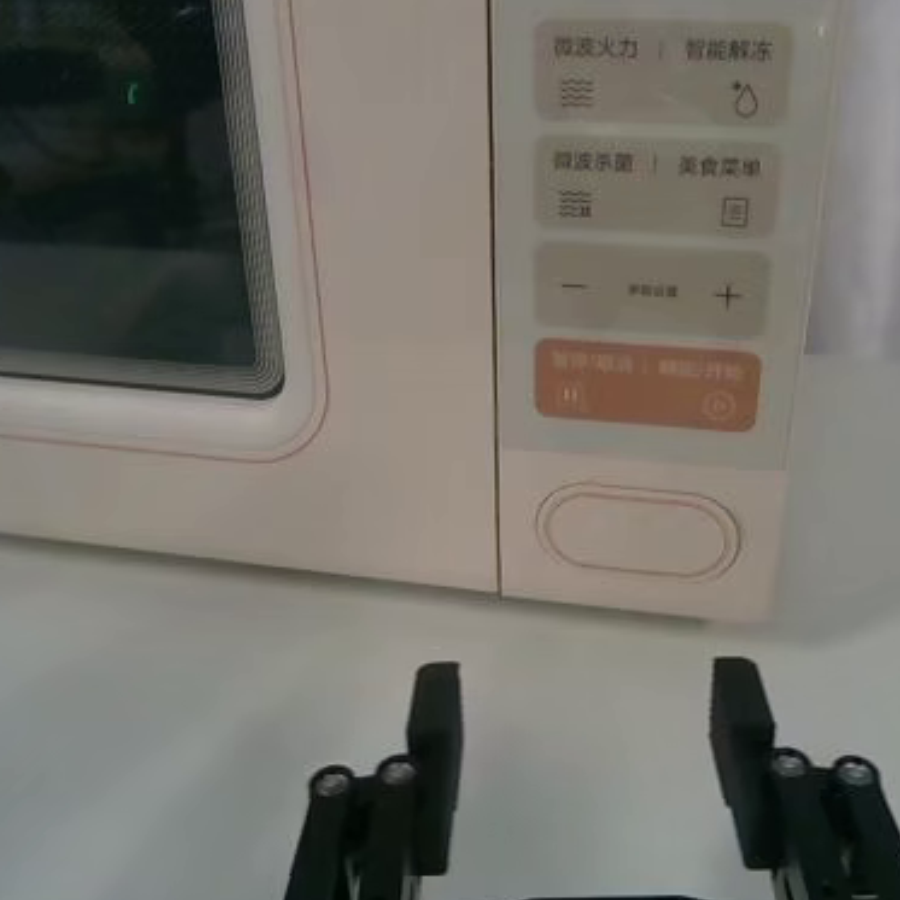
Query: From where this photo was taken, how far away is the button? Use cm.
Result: The camera is 27.0 cm from the button.
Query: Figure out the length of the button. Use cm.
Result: Approximately 5.6 cm.
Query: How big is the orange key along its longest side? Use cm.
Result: Probably 5.8 cm.
